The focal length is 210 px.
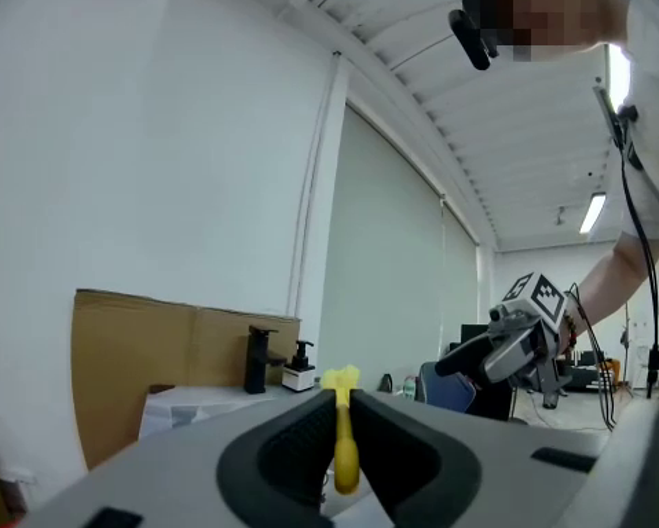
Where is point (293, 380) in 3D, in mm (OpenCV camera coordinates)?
(-99, 311, 501)

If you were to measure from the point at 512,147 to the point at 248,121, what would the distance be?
8.994 feet

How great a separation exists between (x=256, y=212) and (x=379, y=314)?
1.000 metres

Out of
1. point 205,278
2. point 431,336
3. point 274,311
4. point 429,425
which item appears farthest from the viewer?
point 431,336

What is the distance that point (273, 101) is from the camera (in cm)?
77.8

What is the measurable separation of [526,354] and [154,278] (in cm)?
73.2

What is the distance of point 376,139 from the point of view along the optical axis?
163.2 cm

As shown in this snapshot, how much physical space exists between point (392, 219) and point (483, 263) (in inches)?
119.31

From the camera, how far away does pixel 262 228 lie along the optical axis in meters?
0.675

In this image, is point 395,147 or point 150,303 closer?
point 150,303

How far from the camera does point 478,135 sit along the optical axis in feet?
5.941

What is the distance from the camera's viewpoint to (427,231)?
1998 millimetres

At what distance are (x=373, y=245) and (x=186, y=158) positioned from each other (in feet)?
3.696

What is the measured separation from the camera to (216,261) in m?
0.562

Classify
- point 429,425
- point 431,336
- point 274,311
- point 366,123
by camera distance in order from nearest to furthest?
point 429,425 < point 274,311 < point 366,123 < point 431,336

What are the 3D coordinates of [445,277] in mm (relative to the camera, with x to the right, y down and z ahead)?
(1320, 128, 2173)

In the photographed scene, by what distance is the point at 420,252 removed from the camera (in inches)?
72.09

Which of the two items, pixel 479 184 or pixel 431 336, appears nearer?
pixel 431 336

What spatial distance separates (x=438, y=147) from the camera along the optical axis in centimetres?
192.3

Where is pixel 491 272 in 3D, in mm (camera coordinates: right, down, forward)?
(3144, 102, 3390)

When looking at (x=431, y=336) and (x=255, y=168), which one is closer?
(x=255, y=168)

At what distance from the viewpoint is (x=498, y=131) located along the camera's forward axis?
165.7 centimetres

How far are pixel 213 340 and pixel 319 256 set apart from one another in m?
0.456
